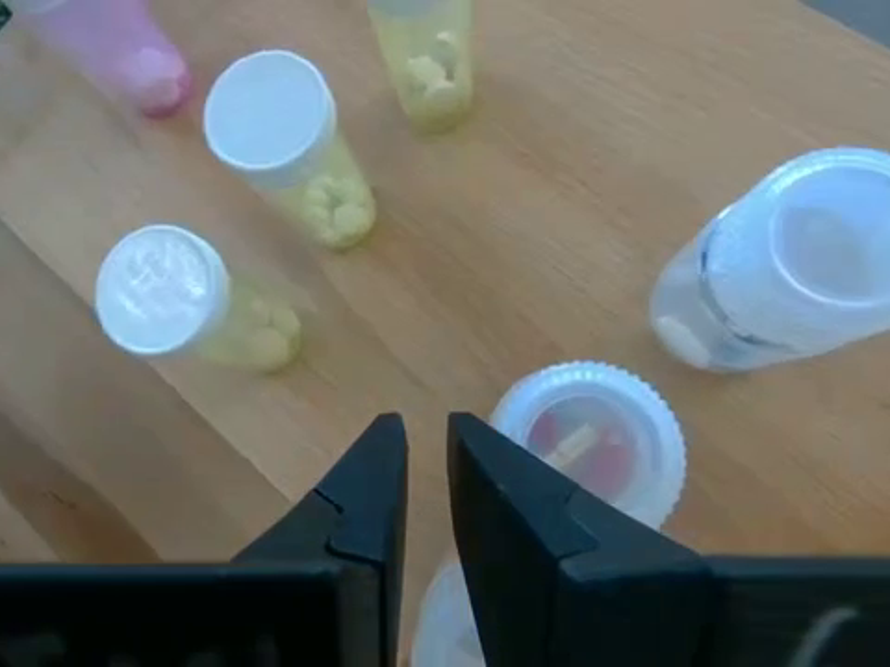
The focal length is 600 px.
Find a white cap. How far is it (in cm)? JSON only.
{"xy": [164, 280], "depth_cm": 11.8}
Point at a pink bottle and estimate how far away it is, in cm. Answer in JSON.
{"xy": [106, 36], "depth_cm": 16.0}
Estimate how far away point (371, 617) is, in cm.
5.4
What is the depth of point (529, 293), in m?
0.164
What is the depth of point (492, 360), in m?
0.163
